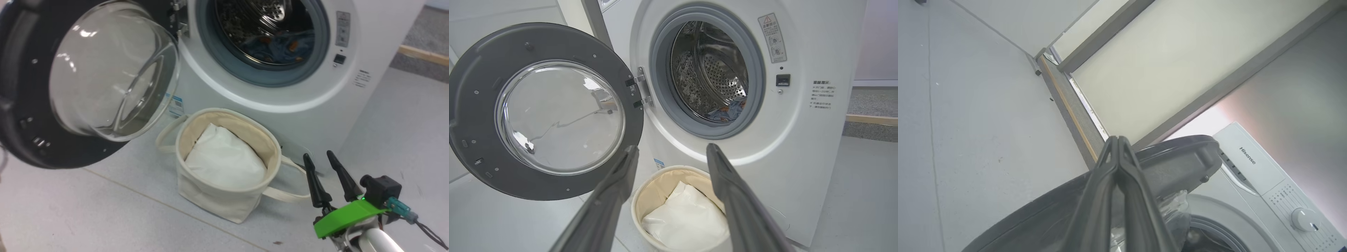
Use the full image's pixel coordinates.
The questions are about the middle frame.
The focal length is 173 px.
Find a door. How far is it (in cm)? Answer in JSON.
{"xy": [481, 77], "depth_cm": 33.5}
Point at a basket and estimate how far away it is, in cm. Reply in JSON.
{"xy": [645, 199], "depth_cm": 56.4}
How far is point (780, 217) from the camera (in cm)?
46.1
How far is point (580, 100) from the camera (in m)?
0.467
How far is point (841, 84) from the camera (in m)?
0.253
